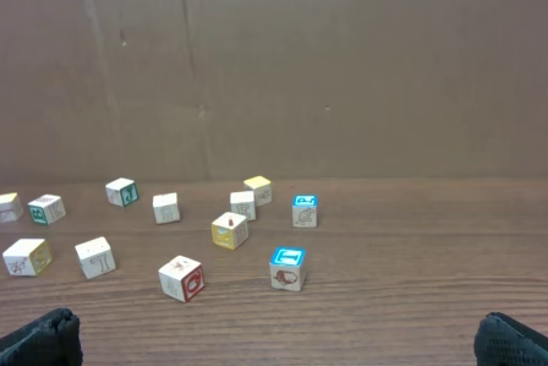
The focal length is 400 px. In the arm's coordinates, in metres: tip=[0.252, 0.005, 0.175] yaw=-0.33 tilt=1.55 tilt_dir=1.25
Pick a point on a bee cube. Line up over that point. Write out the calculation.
Bee cube: pixel (26, 256)
Where the gripper would land: below the picture
Offset right in the picture ≈ -0.289 m
Offset up in the picture ≈ 0.273 m
Picture right, in the arm's axes = (cos(yaw), sin(yaw)) = (cos(-0.33), sin(-0.33)) = (0.946, -0.324)
Picture up, in the arm's axes = (-sin(yaw), cos(yaw)) = (0.324, 0.946)
Move = offset right × picture right + offset up × picture up = -0.289 × (0.946, -0.324) + 0.273 × (0.324, 0.946) = (-0.185, 0.352) m
New position = tip + move = (0.252, 0.005) + (-0.185, 0.352) = (0.067, 0.357) m
Distance to move = √((-0.185)² + 0.352²) = 0.398 m
Already lined up (within 0.02 m)? 0.398 ≥ 0.02, so no
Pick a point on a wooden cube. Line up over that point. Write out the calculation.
Wooden cube: pixel (181, 274)
Where the gripper would land: below the picture
Offset right in the picture ≈ -0.110 m
Offset up in the picture ≈ 0.232 m
Picture right, in the arm's axes = (cos(yaw), sin(yaw)) = (cos(-0.33), sin(-0.33)) = (0.946, -0.324)
Picture up, in the arm's axes = (-sin(yaw), cos(yaw)) = (0.324, 0.946)
Move = offset right × picture right + offset up × picture up = -0.110 × (0.946, -0.324) + 0.232 × (0.324, 0.946) = (-0.029, 0.255) m
New position = tip + move = (0.252, 0.005) + (-0.029, 0.255) = (0.223, 0.260) m
Distance to move = √((-0.029)² + 0.255²) = 0.257 m
Already lined up (within 0.02 m)? 0.257 ≥ 0.02, so no
